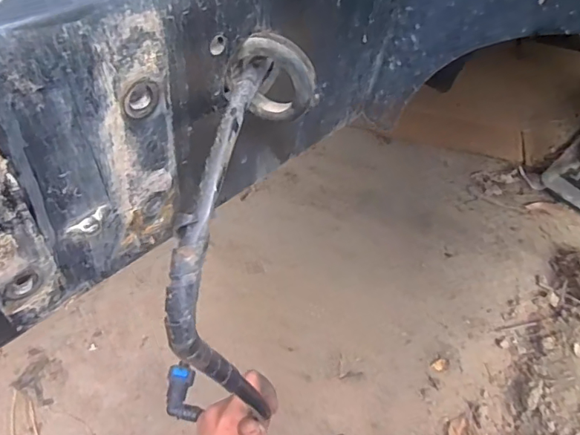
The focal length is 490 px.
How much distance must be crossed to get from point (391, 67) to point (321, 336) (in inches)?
23.41

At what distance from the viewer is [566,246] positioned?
1.064 metres

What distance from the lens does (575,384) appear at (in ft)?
2.589

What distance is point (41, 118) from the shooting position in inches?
7.12

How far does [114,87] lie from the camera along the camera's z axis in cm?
19.8

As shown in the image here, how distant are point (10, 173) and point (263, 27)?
135 millimetres

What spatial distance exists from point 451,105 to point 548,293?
524 millimetres

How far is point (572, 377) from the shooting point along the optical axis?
0.800m

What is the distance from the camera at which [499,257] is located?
40.40 inches

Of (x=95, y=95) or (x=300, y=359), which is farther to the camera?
(x=300, y=359)

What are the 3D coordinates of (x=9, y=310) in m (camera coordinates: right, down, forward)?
(-0.135, 0.045, 0.231)

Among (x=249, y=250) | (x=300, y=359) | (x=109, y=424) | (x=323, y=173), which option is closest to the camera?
(x=109, y=424)

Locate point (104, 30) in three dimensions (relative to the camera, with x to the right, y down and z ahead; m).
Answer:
(-0.069, -0.070, 0.178)

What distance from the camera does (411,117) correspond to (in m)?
1.254

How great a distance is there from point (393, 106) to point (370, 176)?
807 mm

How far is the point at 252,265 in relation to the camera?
92.2 cm

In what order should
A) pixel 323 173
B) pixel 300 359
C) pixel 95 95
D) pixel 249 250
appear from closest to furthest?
pixel 95 95 → pixel 300 359 → pixel 249 250 → pixel 323 173

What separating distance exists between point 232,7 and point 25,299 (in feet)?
0.562

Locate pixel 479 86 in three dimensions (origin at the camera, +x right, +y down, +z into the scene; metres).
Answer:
(0.474, -0.332, 1.265)

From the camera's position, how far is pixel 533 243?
1.074 m

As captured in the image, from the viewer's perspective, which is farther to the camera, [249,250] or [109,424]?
[249,250]

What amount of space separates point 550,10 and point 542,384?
0.710 meters

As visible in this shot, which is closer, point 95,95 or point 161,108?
point 95,95
